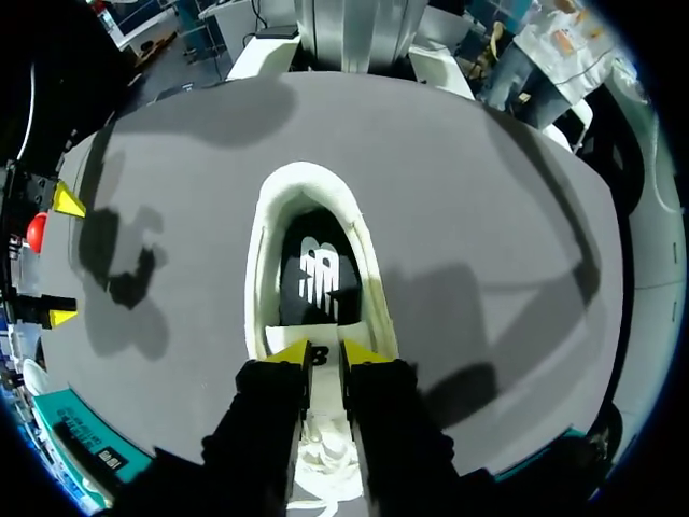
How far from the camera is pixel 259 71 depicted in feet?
1.708

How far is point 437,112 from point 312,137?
0.178m

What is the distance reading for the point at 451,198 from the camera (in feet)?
0.736

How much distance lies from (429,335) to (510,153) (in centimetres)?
29.1

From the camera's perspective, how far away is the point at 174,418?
177 mm

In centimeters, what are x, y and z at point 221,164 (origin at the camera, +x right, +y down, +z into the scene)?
(-13.3, -10.8, 22.7)

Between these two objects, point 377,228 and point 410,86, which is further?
point 410,86

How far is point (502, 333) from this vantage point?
20.1 centimetres

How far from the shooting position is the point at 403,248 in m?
0.215

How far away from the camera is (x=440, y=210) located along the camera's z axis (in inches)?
8.73

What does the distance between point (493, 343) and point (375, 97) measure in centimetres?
33.7

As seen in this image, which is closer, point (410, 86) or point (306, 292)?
point (306, 292)

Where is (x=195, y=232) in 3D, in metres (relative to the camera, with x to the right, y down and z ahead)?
(-0.153, -0.027, 0.215)

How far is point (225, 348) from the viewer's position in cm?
19.6

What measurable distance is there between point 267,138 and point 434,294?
0.250m

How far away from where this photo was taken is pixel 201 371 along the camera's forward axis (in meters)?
0.191

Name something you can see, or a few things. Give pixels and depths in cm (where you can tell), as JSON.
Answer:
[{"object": "tongue", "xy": [324, 380]}, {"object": "black insole", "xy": [312, 276], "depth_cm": 16.6}]

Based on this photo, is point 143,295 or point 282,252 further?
point 143,295
